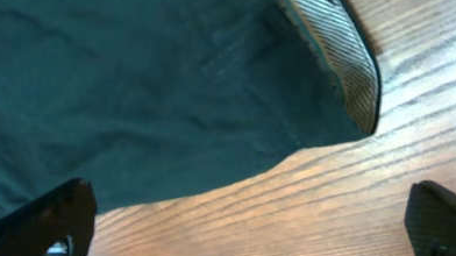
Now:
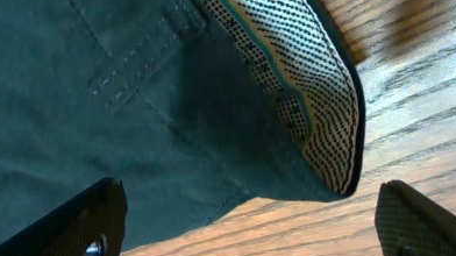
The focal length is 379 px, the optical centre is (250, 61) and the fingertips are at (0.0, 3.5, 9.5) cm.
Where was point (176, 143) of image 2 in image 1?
[255, 106]
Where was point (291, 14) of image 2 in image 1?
[336, 22]
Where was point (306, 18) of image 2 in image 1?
[345, 25]
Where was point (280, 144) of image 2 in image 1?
[331, 106]
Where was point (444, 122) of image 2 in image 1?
[434, 97]
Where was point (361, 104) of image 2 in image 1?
[379, 83]
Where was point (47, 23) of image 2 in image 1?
[172, 24]
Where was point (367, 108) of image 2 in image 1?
[382, 87]
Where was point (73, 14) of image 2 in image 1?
[194, 18]
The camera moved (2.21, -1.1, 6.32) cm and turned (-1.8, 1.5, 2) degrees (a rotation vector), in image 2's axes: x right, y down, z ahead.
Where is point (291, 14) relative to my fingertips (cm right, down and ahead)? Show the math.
Same point in image 1: (336, 22)
Lens distortion: small
Corrected for the turn = (336, 22) rotated by (1.8, -1.5, -2) degrees = (324, 7)
Disparity in x = 324 - 291 = 33 px
Pixels from centre = 324 - 250 = 74 px
Depth = (focal length * move right - pixels from centre * move ahead) / disparity = (379 * 2.21 - 74 * 6.32) / 33 = (837.59 - 467.68) / 33 = 369.91 / 33 = 11.2 cm
Right of the camera = (x - centre x) * depth / focal length = (291 - 250) * 11.2 / 379 = 1.2 cm
Down from the camera = (y - centre y) * depth / focal length = (14 - 61) * 11.2 / 379 = -1.4 cm
Offset = (right, down, depth) - fingertips = (1.2, -1.4, 11.2) - (0.0, 3.5, 9.5) = (1.2, -4.9, 1.7) cm
Between the fingers? no
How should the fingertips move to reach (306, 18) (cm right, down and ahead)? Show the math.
Same point in image 1: (345, 25)
Lens distortion: small
Corrected for the turn = (345, 25) rotated by (1.8, -1.5, -2) degrees = (333, 10)
Disparity in x = 333 - 306 = 27 px
Pixels from centre = 333 - 250 = 83 px
Depth = (focal length * move right - pixels from centre * move ahead) / disparity = (379 * 2.21 - 83 * 6.32) / 27 = (837.59 - 524.56) / 27 = 313.03 / 27 = 11.6 cm
Right of the camera = (x - centre x) * depth / focal length = (306 - 250) * 11.6 / 379 = 1.7 cm
Down from the camera = (y - centre y) * depth / focal length = (18 - 61) * 11.6 / 379 = -1.3 cm
Offset = (right, down, depth) - fingertips = (1.7, -1.3, 11.6) - (0.0, 3.5, 9.5) = (1.7, -4.8, 2.1) cm
Between the fingers? no
